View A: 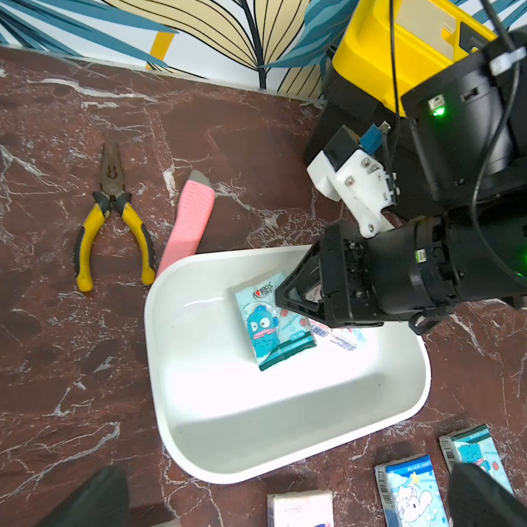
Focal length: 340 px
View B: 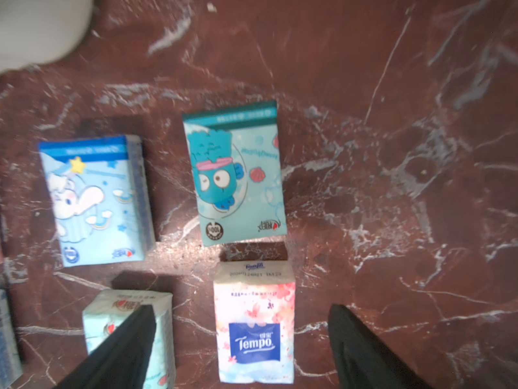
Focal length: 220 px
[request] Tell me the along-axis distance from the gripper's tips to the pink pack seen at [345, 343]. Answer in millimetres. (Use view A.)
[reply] Around 230 millimeters to go.
